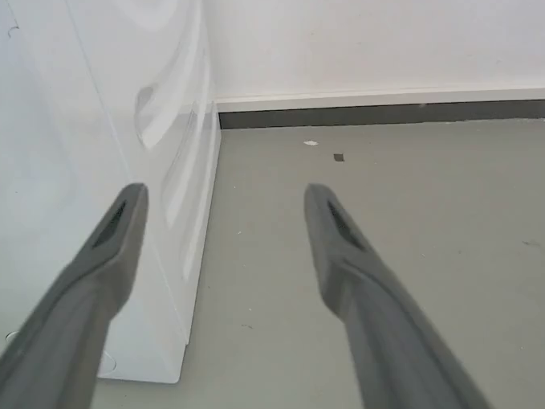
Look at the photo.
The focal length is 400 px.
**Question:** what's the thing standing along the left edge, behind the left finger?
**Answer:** It's a glossy white panel, like the side of an appliance or cabinet.

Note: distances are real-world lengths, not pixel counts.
**Question:** Distance from point (526, 302) to point (92, 360)?
**Answer:** 58.9 centimeters

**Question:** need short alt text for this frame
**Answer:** Open gripper over a mostly bare floor

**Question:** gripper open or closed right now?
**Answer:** open

**Question:** Now determine: point (526, 302) or point (458, 99), which is farther from the camera?
**Answer:** point (458, 99)

